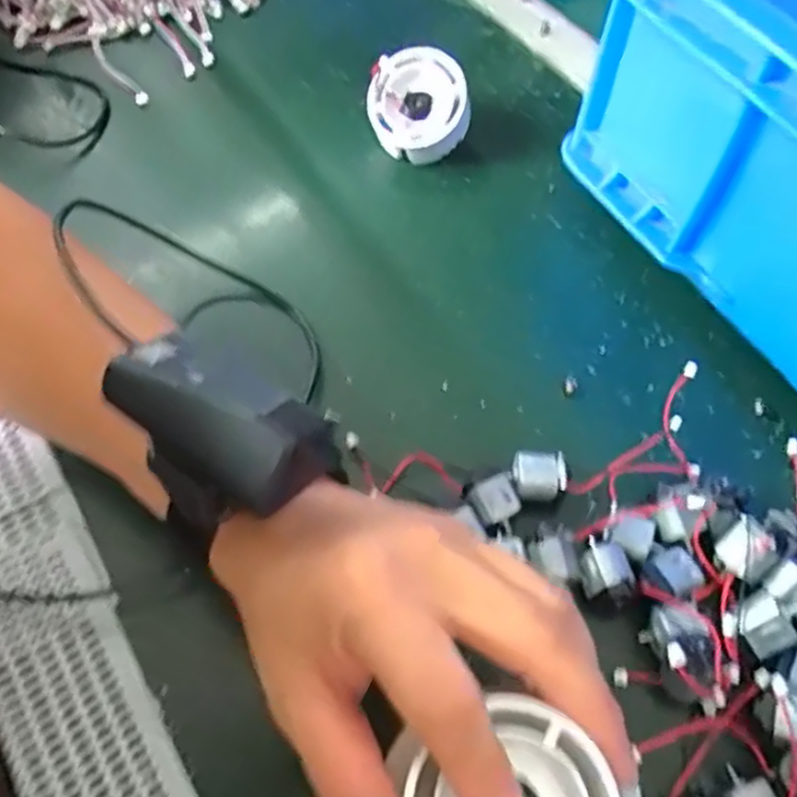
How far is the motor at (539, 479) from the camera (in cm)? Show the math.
Edges: (511, 475), (568, 475)
Real size ≈ 2.4 cm
Size in pixels = 568 - 511 = 57 px
Focal length ≈ 730 px
Distance = focal length * real size / size in pixels = 730 * 2.4 / 57 = 30.7 cm
